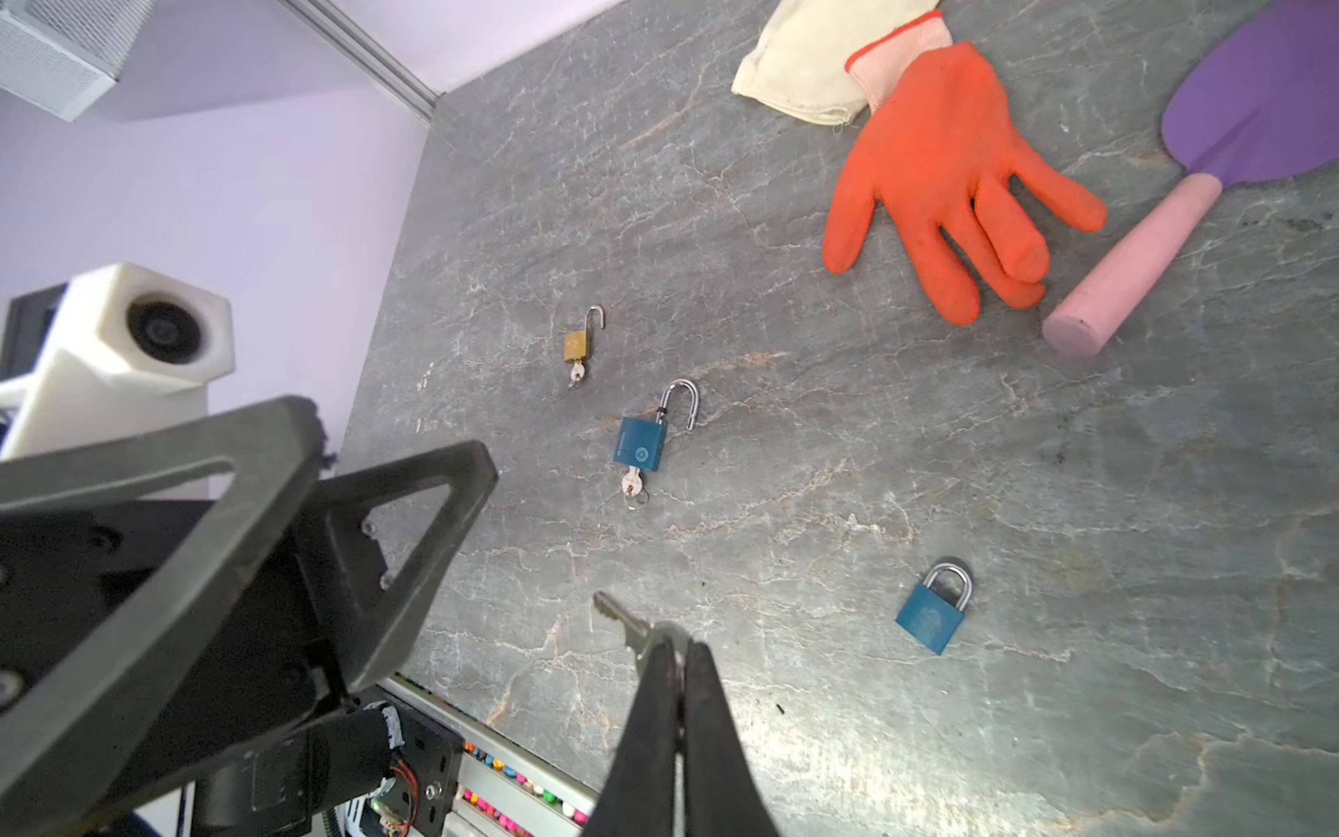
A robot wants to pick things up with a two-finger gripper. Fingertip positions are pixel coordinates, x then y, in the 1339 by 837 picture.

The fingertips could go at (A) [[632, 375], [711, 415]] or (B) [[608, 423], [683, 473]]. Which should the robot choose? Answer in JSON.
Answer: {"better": "B", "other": "slips"}

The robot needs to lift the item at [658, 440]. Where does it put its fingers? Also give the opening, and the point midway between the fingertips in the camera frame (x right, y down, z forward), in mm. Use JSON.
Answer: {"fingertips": [[607, 442], [681, 458]], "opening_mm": 73, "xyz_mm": [-27, 35, 372]}

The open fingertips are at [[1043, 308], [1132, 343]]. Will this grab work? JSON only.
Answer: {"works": true}

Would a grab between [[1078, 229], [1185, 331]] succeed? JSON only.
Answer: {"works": false, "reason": "blocked"}

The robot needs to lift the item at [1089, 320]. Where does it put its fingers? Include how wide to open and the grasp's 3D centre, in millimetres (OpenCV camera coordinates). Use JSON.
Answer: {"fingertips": [[1068, 255], [1171, 326]], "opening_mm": 56, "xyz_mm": [225, -54, 240]}

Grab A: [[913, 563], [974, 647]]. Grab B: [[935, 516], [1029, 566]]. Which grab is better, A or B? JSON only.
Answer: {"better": "A", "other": "misses"}

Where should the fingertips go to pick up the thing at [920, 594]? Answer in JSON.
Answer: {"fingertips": [[898, 573], [984, 636]]}

